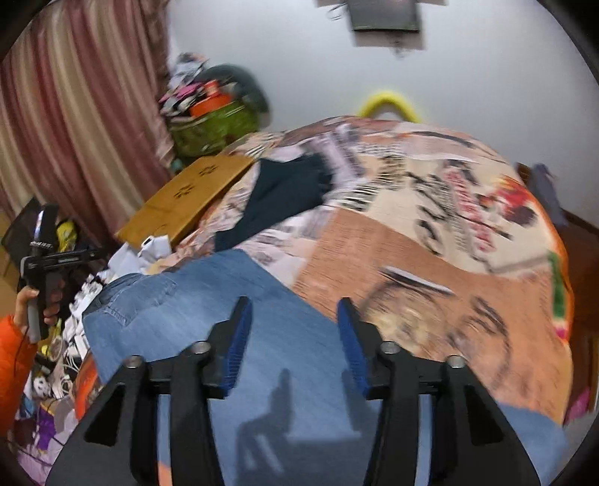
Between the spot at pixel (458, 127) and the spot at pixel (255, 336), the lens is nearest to the spot at pixel (255, 336).
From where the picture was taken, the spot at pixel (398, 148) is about 54 centimeters away.
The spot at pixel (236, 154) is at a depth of 94 centimeters.
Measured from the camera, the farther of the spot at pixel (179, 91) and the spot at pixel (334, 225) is the spot at pixel (179, 91).
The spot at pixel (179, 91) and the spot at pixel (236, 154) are 103 centimeters apart.
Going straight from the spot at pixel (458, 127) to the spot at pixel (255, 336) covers 153 centimeters.
